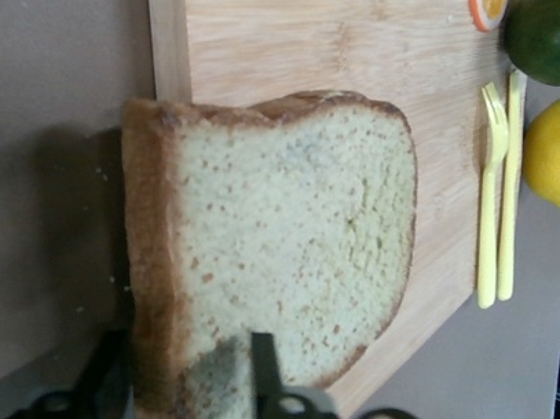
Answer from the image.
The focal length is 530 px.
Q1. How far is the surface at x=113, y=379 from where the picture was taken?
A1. Approximately 6 in.

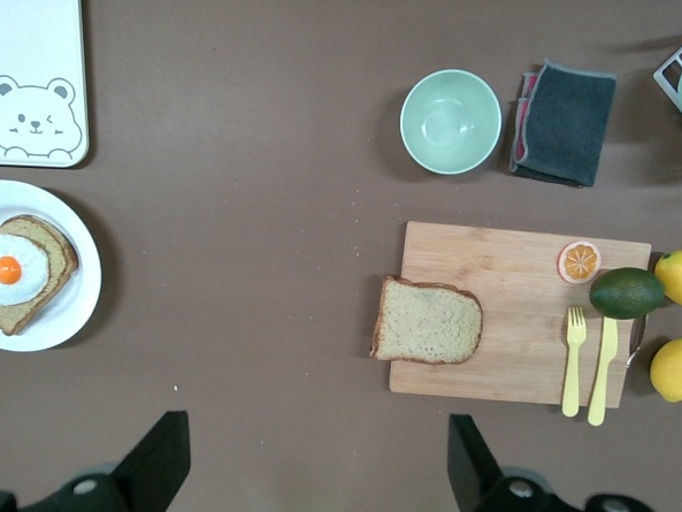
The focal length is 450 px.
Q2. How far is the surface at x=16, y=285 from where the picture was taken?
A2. Approximately 23 in.

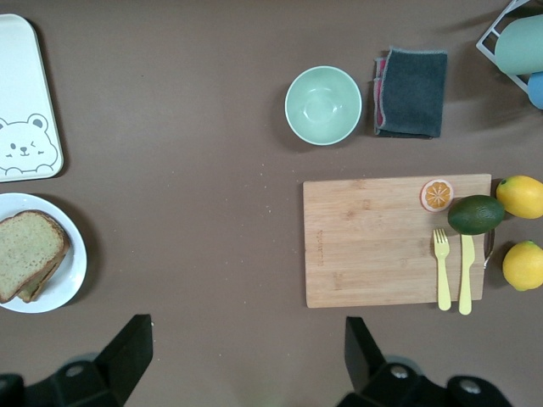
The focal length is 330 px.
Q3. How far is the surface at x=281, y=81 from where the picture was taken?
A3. Approximately 22 in.

